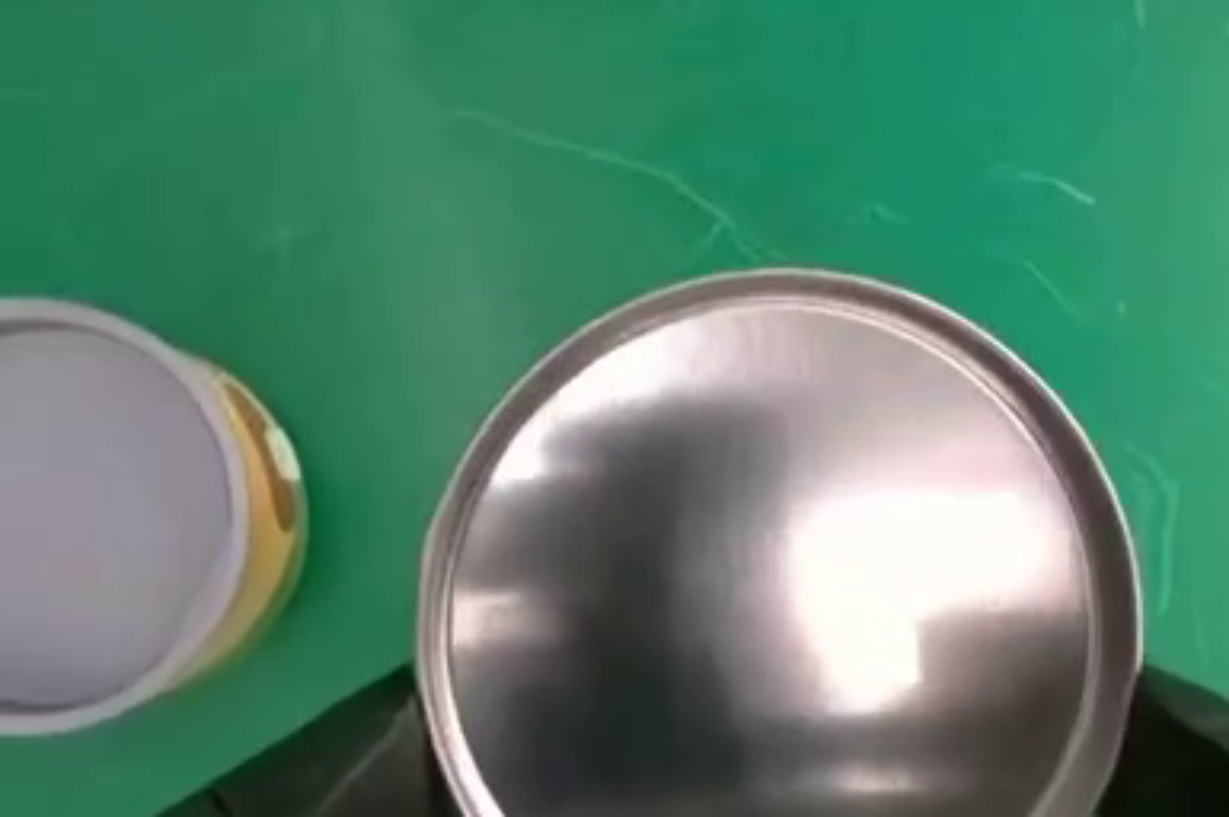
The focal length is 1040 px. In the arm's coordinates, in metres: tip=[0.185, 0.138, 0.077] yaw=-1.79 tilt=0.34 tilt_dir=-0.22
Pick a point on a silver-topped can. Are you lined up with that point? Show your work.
Silver-topped can: at (777, 633)
Spot straight below the gripper: (805, 711)
Error right in the image ≈ -0.004 m
Error up in the image ≈ 0.008 m
Image right, in the arm's axes = (cos(yaw), sin(yaw)) = (cos(-1.79), sin(-1.79)) = (-0.217, -0.976)
Image up, in the arm's axes = (-sin(yaw), cos(yaw)) = (0.976, -0.217)
Move = error right × image right + error up × image up = -0.004 × (-0.217, -0.976) + 0.008 × (0.976, -0.217) = (0.009, 0.002) m
New position = tip + move = (0.185, 0.138) + (0.009, 0.002) = (0.194, 0.140) m
Length of the move = √(0.009² + 0.002²) = 0.009 m
Lined up (within 0.02 m)? 0.009 < 0.02, so yes
